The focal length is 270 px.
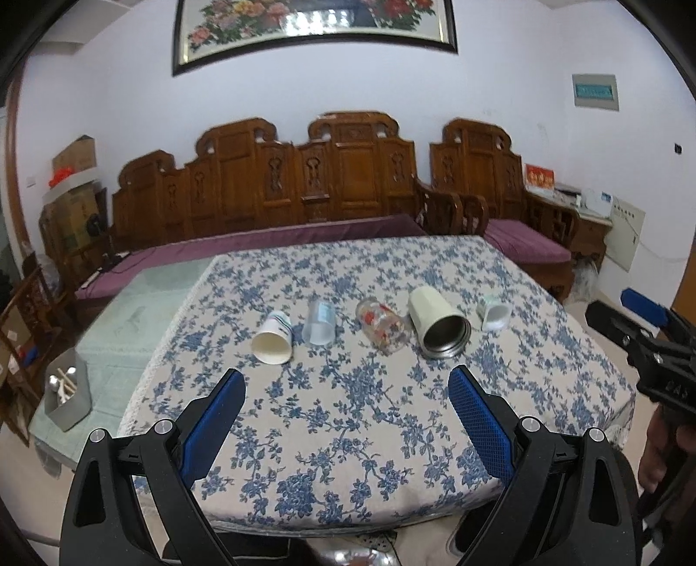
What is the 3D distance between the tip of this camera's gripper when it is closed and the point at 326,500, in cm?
24.0

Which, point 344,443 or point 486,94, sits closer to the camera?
point 344,443

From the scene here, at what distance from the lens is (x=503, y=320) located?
48.4 centimetres

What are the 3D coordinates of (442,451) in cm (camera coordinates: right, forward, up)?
(12.6, 29.5, -20.6)

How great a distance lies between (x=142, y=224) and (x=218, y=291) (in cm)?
137.3

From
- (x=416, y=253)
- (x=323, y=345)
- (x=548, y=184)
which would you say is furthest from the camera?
(x=548, y=184)

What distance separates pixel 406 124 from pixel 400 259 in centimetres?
109.3

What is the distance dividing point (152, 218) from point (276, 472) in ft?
5.946

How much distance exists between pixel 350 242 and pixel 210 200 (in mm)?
1068

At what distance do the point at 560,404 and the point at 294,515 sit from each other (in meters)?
0.435

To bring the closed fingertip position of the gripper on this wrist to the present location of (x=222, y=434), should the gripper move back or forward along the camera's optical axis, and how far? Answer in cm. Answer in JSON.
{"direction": "back", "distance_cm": 4.4}

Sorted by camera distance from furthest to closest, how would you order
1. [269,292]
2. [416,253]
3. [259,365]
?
[416,253]
[269,292]
[259,365]

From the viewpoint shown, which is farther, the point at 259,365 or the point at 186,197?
the point at 186,197

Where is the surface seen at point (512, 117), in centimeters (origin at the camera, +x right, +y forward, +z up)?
(112.9, 126.4, 121.8)

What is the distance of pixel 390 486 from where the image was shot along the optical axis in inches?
10.33

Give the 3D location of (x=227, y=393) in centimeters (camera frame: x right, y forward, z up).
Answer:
(-4.9, 9.6, -3.9)

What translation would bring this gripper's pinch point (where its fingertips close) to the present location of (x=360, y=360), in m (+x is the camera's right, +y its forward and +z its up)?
(0.022, 0.321, -0.077)

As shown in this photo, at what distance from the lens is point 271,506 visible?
23.9cm

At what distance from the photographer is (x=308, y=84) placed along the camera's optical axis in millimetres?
1185

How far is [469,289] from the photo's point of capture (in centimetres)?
62.2

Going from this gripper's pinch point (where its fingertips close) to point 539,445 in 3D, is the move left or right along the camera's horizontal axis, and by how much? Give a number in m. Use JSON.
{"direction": "right", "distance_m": 0.059}

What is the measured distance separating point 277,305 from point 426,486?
478 millimetres

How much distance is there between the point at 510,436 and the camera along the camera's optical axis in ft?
0.216

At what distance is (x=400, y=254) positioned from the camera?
80.8 cm

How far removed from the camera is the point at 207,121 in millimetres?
1222

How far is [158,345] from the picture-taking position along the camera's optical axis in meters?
0.485

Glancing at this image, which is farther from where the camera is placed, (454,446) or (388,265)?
(388,265)
